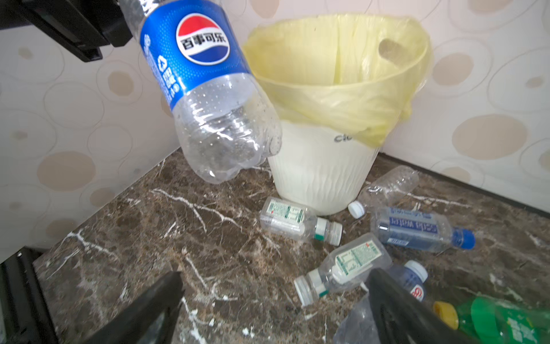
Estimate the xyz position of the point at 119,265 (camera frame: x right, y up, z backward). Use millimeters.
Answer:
(-342, -196, -422)

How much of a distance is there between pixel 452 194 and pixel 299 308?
41.0cm

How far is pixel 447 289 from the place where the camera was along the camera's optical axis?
1.077 feet

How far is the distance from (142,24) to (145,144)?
24.53 inches

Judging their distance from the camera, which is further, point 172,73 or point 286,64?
point 286,64

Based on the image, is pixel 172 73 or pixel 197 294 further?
pixel 197 294

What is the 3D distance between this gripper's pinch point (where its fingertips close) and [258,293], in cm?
31.1

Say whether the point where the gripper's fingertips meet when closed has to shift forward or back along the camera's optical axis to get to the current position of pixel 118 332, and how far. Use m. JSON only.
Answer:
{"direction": "back", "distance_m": 0.035}

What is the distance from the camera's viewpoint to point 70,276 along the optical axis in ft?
1.377

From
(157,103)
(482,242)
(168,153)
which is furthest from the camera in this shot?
(168,153)

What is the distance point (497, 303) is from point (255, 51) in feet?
1.670

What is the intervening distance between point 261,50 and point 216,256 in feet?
1.287

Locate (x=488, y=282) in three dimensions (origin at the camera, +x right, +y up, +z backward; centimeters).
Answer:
(36.6, -18.0, -32.8)

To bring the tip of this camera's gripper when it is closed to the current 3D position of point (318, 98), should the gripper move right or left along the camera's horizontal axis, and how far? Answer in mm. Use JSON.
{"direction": "right", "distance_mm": 49}

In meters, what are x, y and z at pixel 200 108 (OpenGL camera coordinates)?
(-0.038, 0.030, -0.099)

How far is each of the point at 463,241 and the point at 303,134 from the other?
0.339 metres

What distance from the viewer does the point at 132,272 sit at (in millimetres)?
409

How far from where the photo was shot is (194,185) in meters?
0.538

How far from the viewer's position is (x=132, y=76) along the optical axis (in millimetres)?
530

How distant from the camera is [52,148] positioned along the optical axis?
455 mm

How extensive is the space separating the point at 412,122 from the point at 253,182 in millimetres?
419

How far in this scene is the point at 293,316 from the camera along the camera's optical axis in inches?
12.99

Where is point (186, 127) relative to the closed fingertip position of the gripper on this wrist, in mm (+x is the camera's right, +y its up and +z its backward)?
(-45, 72, -8)

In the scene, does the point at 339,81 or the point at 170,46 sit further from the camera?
the point at 339,81

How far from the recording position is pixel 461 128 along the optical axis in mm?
417

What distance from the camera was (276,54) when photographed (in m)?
0.385

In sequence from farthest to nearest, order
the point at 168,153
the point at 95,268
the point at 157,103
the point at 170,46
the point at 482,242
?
the point at 168,153 → the point at 157,103 → the point at 95,268 → the point at 482,242 → the point at 170,46
